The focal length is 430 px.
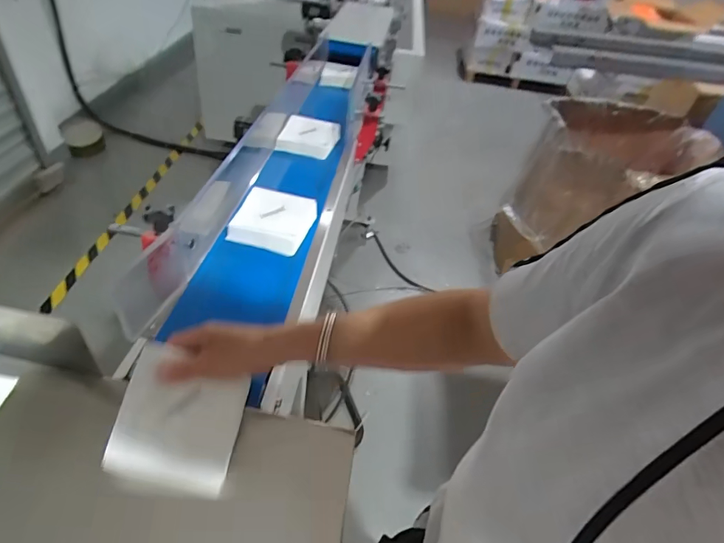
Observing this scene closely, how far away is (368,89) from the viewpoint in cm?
127.4

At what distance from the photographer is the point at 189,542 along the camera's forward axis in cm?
54.5

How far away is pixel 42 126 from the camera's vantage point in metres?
2.00

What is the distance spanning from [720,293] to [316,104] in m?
1.21

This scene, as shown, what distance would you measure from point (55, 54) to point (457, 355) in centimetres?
272.4

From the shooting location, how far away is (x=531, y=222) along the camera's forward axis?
1791 millimetres

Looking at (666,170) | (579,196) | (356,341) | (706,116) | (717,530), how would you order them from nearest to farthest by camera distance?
(717,530) < (356,341) < (579,196) < (666,170) < (706,116)

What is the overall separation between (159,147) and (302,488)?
2.54 m

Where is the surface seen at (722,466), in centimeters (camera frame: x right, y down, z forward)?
(12.2, 6.6, 15.7)

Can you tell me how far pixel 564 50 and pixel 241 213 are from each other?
135.0 centimetres

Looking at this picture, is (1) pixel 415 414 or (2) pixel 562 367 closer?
(2) pixel 562 367

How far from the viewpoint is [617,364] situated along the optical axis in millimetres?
202

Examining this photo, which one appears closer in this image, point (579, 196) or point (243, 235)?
point (243, 235)

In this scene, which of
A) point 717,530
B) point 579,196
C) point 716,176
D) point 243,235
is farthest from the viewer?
point 579,196

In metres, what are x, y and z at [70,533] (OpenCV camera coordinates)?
(-0.364, 0.326, 0.496)

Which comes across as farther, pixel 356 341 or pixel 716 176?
pixel 356 341

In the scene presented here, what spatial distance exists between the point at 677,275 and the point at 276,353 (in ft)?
1.17

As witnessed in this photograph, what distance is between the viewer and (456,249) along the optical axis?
2.22m

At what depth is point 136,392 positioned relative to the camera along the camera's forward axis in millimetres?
424

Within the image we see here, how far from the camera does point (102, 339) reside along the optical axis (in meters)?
1.71

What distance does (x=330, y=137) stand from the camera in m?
1.00

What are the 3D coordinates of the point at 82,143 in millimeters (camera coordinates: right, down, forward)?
(-1531, -700, 2183)

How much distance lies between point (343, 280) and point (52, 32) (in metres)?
2.01
